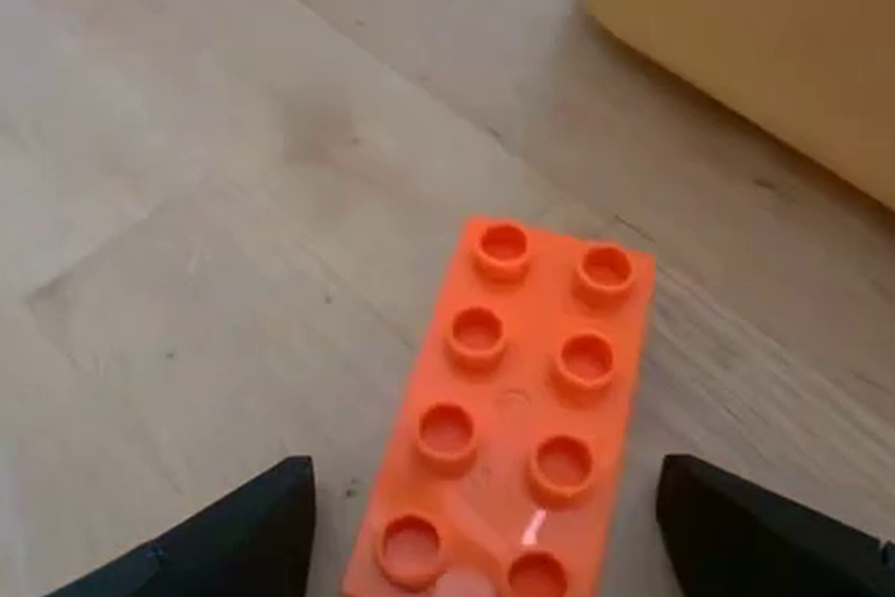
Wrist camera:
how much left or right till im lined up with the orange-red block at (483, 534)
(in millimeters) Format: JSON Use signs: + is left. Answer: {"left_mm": 3}
